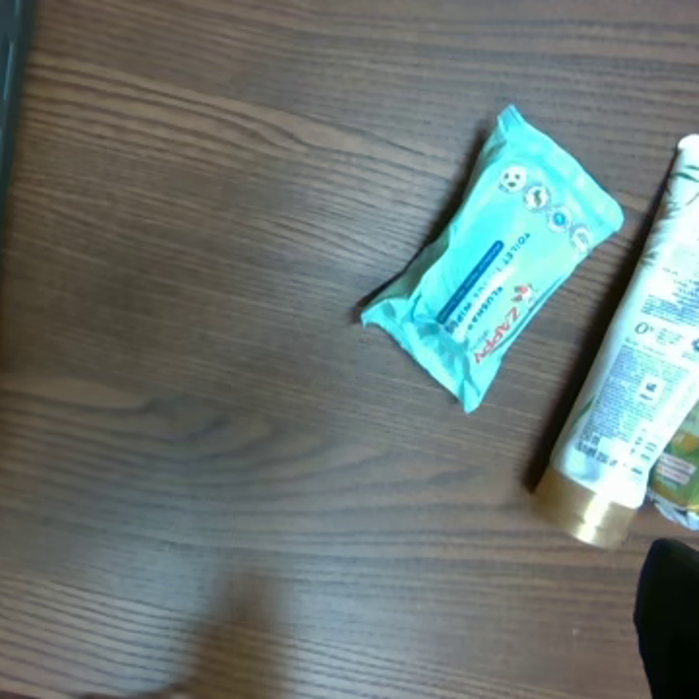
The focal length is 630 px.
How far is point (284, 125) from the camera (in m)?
0.33
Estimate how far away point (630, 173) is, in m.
0.33
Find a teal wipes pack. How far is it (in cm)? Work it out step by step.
Position in the image: (536, 216)
Edges: (414, 354), (571, 156)
Span in pixels = √((571 − 414)² + (354 − 156)²) = 253 px
Physical span ≈ 12.3 cm
Distance = focal length × physical span ÷ span in pixels = 630 × 12.3 ÷ 253 = 30.6 cm
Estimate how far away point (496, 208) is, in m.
0.30
